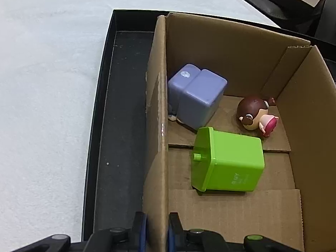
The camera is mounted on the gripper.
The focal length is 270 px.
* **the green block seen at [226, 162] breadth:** 6.0 cm.
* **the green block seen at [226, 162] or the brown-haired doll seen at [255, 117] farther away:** The brown-haired doll.
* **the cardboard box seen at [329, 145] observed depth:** 18.8 cm.
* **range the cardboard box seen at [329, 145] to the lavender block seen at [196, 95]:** 12.1 cm.
